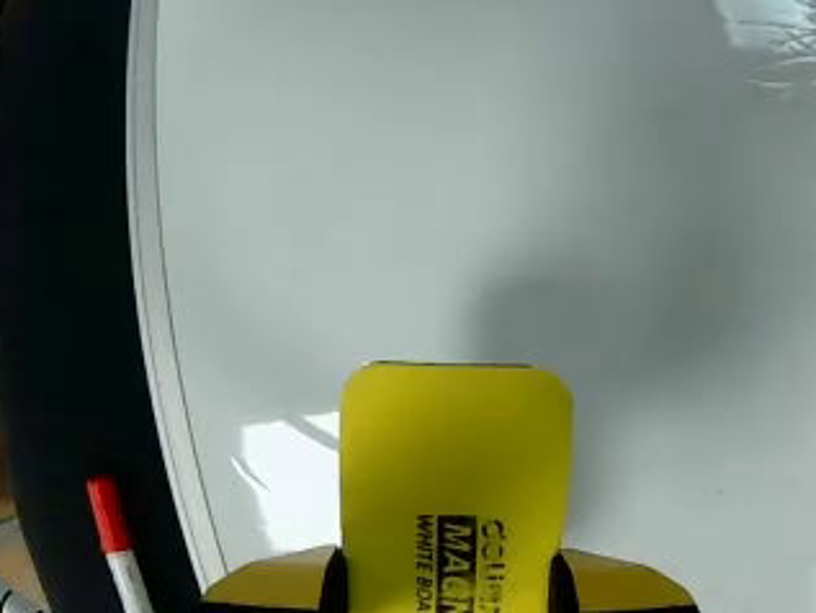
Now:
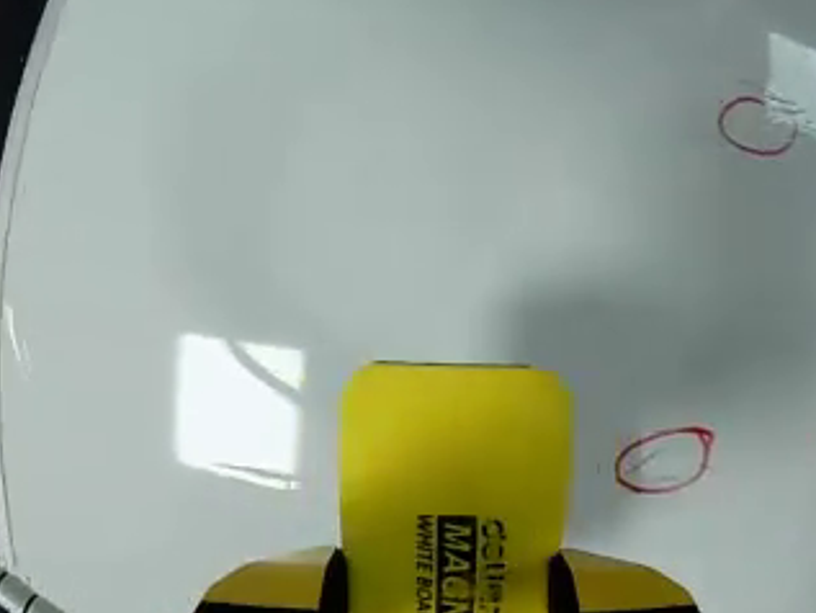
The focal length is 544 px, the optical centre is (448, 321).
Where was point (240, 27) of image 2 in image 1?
[417, 34]
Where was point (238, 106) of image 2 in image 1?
[455, 112]
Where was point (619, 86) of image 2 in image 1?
[773, 30]
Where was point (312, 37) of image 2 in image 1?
[505, 31]
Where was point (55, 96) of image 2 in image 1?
[190, 158]
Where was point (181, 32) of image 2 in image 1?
[344, 52]
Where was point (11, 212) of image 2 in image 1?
[171, 304]
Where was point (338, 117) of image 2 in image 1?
[569, 101]
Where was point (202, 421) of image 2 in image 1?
hidden
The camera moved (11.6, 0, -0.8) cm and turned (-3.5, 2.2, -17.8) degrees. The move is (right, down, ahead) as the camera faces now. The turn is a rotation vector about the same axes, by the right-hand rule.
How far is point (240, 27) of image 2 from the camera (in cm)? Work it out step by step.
Match in image 1: (417, 34)
Lens distortion: too large to triangulate
Depth by eye ≈ 21.1 cm
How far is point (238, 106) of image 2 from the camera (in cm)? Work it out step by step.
Match in image 1: (455, 112)
Lens distortion: too large to triangulate
Depth by eye ≈ 21.3 cm
